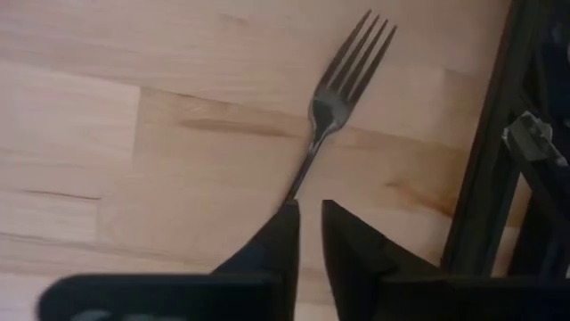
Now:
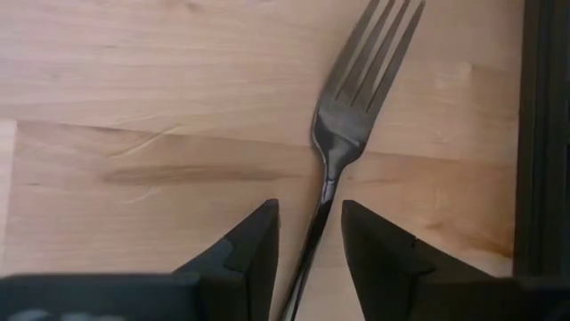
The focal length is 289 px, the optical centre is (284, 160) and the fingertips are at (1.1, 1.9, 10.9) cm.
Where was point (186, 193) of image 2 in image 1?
[225, 137]
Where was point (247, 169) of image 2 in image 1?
[263, 128]
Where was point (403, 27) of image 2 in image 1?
[379, 44]
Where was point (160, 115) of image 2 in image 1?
[215, 89]
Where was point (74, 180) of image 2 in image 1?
[166, 122]
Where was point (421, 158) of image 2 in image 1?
[390, 135]
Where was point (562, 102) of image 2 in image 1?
[507, 107]
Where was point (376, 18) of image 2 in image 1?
[360, 36]
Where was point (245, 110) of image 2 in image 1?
[267, 90]
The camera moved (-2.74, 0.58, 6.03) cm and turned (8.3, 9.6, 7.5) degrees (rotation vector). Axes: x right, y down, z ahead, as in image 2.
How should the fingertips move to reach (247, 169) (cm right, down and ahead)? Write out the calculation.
Match in image 1: (263, 128)
Lens distortion: small
Corrected for the turn = (263, 128) rotated by (-8.3, -9.6, -7.5) degrees = (212, 176)
Disparity in x = 212 − 247 = -35 px
Pixels from centre = 212 − 284 = -72 px
Depth = (focal length × move right − pixels from centre × move ahead) ÷ disparity = (289 × (-2.74) − (-72) × 6.03) ÷ (-35) = (-791.86 − (-434.16)) ÷ (-35) = -357.7 ÷ (-35) = 10.2 cm
Right of the camera = (x − centre x) × depth ÷ focal length = (247 − 284) × 10.2 ÷ 289 = -1.3 cm
Down from the camera = (y − centre y) × depth ÷ focal length = (169 − 160) × 10.2 ÷ 289 = 0.3 cm
Offset = (right, down, depth) − fingertips = (-1.3, 0.3, 10.2) − (1.1, 1.9, 10.9) = (-2.4, -1.6, -0.7) cm
Between the fingers? maybe
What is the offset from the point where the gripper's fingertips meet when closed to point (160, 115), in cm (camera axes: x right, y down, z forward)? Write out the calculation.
Match in image 1: (215, 89)
Lens distortion: small
Corrected for the turn = (215, 89) rotated by (-8.3, -9.6, -7.5) degrees = (157, 142)
Disparity in y = 142 − 115 = 27 px
Pixels from centre = 142 − 160 = -18 px
Depth = (focal length × move down − pixels from centre × move ahead) ÷ disparity = (289 × 0.58 − (-18) × 6.03) ÷ 27 = (167.62 − (-108.54)) ÷ 27 = 276.16 ÷ 27 = 10.2 cm
Right of the camera = (x − centre x) × depth ÷ focal length = (160 − 284) × 10.2 ÷ 289 = -4.4 cm
Down from the camera = (y − centre y) × depth ÷ focal length = (115 − 160) × 10.2 ÷ 289 = -1.6 cm
Offset = (right, down, depth) − fingertips = (-4.4, -1.6, 10.2) − (1.1, 1.9, 10.9) = (-5.5, -3.5, -0.7) cm
Between the fingers? no
